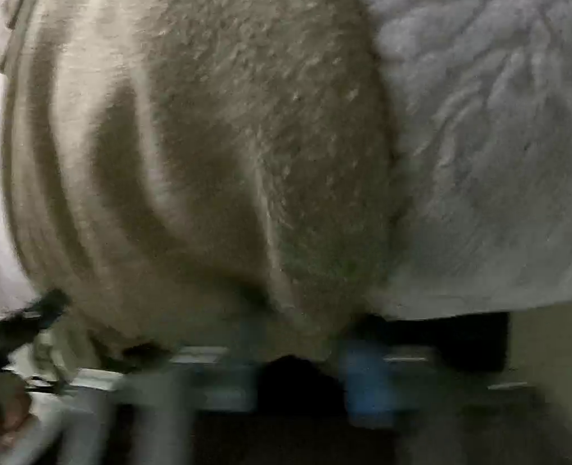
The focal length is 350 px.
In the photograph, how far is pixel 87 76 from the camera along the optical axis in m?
0.09

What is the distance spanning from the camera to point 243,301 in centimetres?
12.0

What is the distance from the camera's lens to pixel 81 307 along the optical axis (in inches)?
7.59

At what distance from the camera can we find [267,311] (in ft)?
0.39
